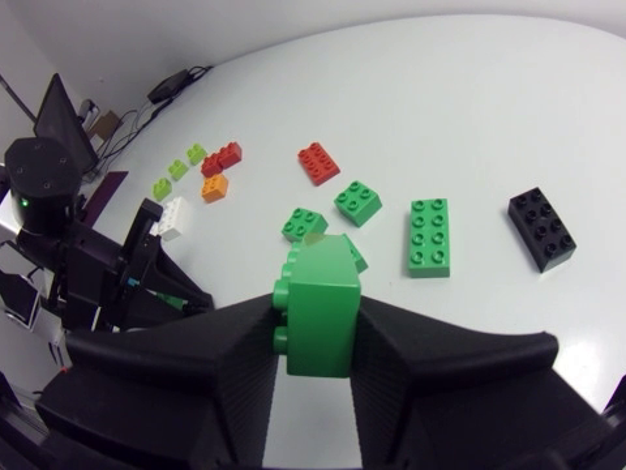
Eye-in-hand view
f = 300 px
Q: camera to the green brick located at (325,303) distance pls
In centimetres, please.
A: 7.7 cm
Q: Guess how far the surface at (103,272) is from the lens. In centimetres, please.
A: 20.6 cm
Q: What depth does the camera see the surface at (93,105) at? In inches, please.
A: 43.9 in
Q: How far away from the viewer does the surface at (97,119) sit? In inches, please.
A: 74.7 in
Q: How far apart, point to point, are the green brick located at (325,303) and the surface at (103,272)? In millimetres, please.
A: 223 mm
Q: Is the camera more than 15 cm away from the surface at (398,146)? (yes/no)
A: Yes
